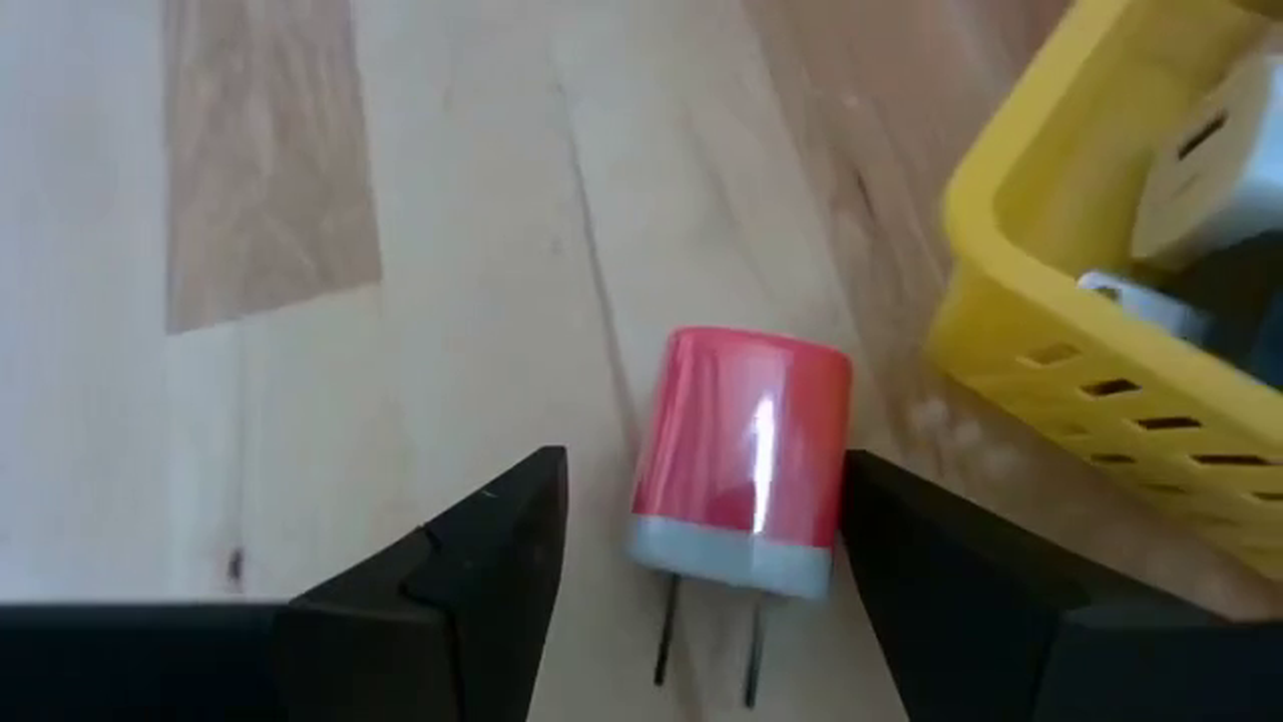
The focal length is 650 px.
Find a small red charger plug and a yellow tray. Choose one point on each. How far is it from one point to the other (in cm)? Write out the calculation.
Small red charger plug: pixel (742, 462), depth ~ 9.0 cm
Yellow tray: pixel (1085, 301), depth ~ 6.3 cm
Offset across the image ~ 3.5 cm
Depth offset = 9.0 - 6.3 = 2.7 cm
Straight-line distance = sqrt(offset across the image**2 + depth offset**2) = sqrt(3.5**2 + 2.7**2) = 4.4 cm
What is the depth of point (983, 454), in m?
0.112
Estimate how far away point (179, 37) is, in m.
0.154
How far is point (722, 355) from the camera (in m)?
0.094
